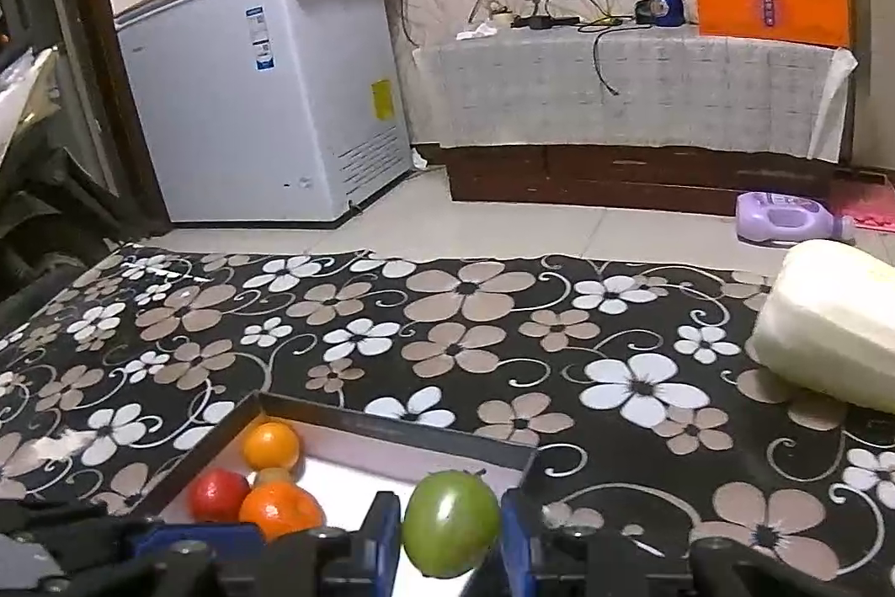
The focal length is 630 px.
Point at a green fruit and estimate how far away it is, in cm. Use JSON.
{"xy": [452, 520], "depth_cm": 13.8}
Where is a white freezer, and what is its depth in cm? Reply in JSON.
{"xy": [265, 80], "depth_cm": 170.1}
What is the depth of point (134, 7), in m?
1.748
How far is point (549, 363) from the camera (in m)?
0.402
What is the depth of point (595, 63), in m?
1.501
